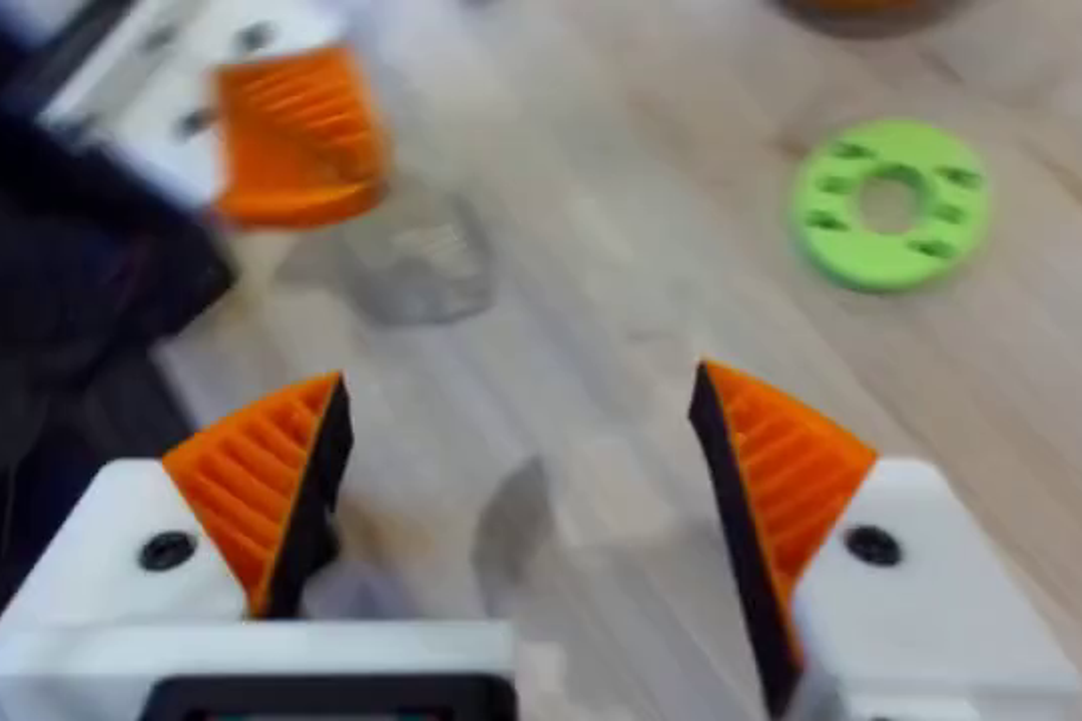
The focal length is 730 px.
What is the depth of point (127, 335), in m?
0.48
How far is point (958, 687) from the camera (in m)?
0.09
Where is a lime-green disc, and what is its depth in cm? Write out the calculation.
Position in the image: (906, 151)
Opposite edges: (890, 119), (890, 289)
Size in pixels = 289 - 119 = 170 px
Actual size ≈ 9.0 cm
Distance from the camera = focal length × actual size / size in pixels = 730 × 9.0 / 170 = 38.6 cm
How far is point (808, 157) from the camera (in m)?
0.40
